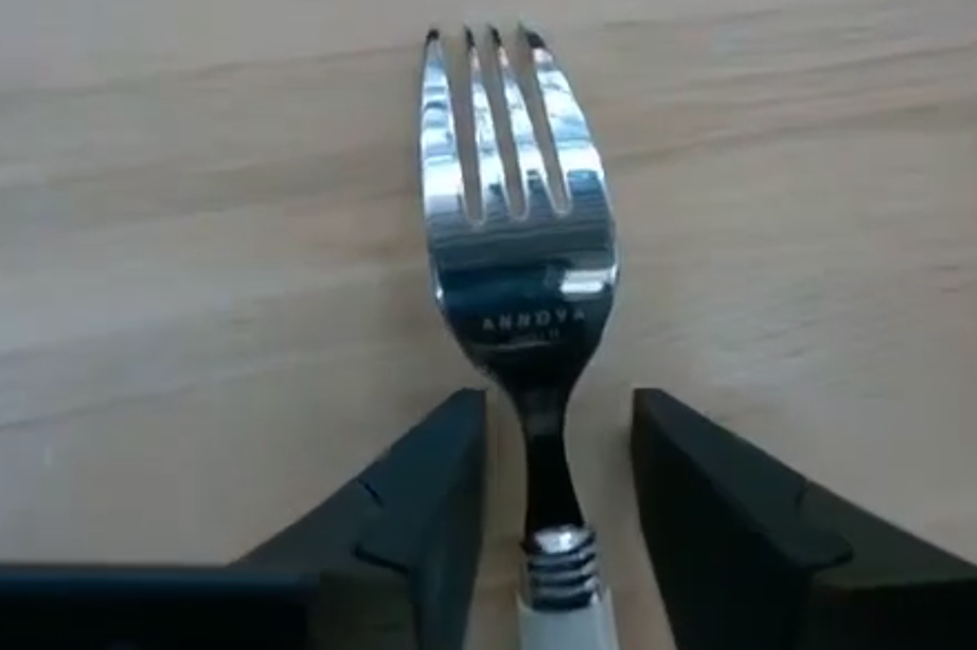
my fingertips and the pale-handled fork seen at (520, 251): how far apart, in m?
approx. 0.038 m
